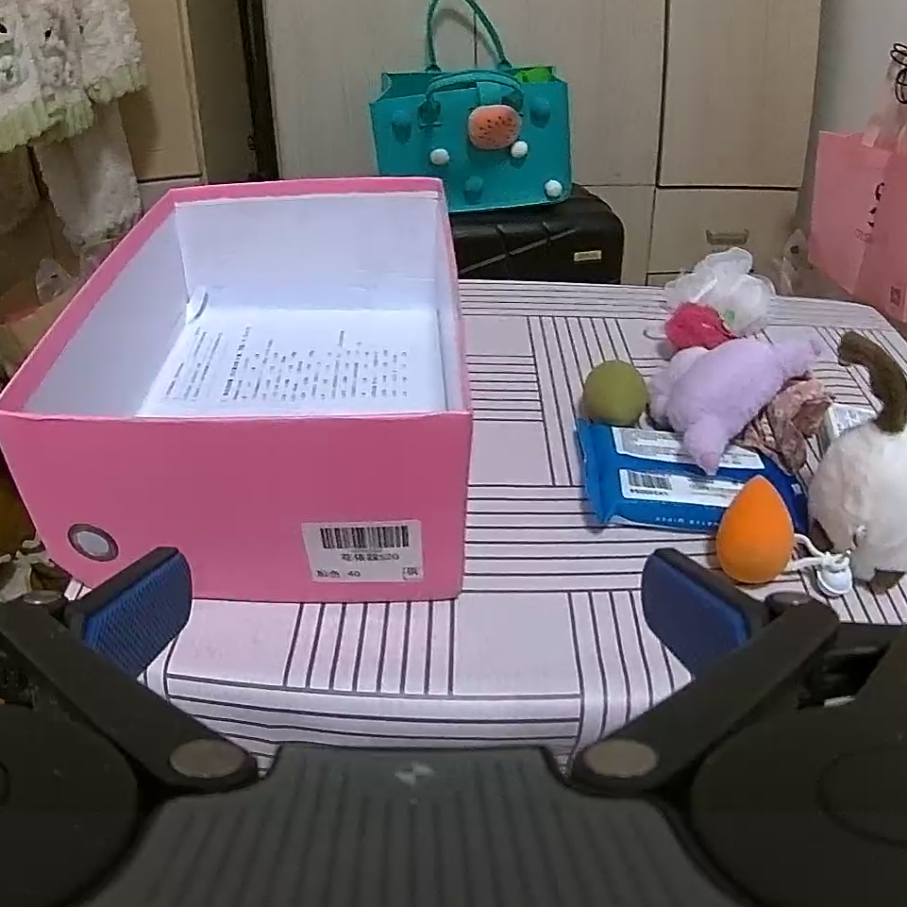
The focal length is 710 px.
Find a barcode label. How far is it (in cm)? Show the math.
Location: (364, 545)
Opposite edges: (306, 554), (421, 551)
Size in the image = sqrt((421 - 306)**2 + (554 - 551)**2) = 115 px
Physical size ~ 5.0 cm
Depth = focal length * physical size / size in the image = 710 * 5.0 / 115 = 30.9 cm
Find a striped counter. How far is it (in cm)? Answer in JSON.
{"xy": [496, 639], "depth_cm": 30.0}
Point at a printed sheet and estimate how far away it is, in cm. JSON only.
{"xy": [308, 375], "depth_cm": 47.5}
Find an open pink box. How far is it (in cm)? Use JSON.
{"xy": [232, 469], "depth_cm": 26.7}
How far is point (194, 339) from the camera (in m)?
0.518
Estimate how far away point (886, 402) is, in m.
0.277
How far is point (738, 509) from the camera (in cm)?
31.4
